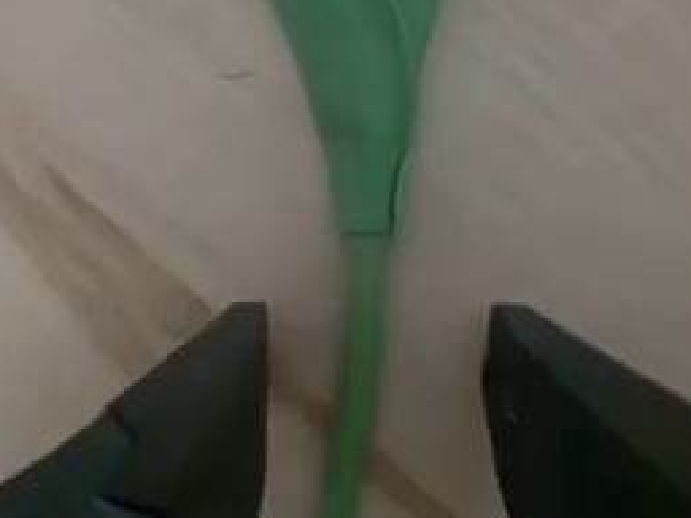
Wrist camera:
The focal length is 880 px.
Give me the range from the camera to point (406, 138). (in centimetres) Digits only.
10.5
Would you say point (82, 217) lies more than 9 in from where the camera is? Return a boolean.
false
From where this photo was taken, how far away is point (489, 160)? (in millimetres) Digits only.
106
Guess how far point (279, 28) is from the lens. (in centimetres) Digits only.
10.6
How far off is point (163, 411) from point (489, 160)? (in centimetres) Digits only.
5.2
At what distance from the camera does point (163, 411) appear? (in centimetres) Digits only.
7.4
